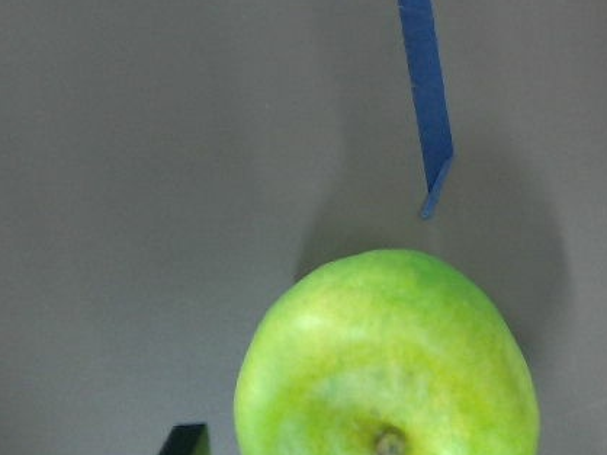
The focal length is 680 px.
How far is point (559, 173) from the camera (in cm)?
21.1
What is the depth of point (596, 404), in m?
0.222
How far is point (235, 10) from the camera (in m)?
0.212
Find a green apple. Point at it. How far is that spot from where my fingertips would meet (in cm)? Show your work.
Where the fingertips would meet: at (411, 435), depth: about 16.0 cm
Green apple: at (389, 413), depth: about 16.1 cm
Forward = object depth - fingertip depth = 16.1 - 16.0 = 0.1 cm
Right of the fingertips: about -0.5 cm
Down from the fingertips: about -0.5 cm
Straight-line distance = sqrt(forward^2 + right^2 + down^2) = sqrt(0.1^2 + (-0.5)^2 + (-0.5)^2) = 0.7 cm
